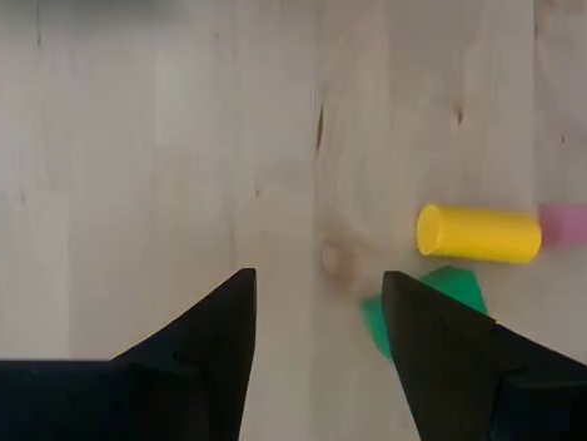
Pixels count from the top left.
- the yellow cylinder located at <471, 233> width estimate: 0.03 meters
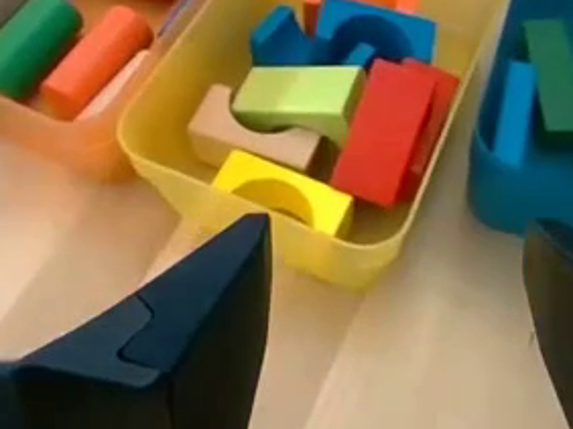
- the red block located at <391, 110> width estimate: 0.03 meters
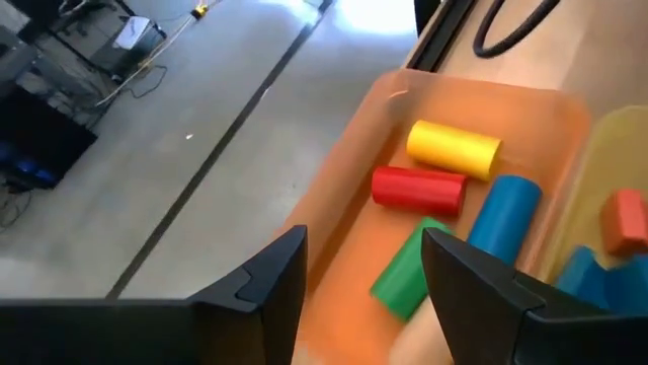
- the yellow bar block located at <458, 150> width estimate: 0.03 meters
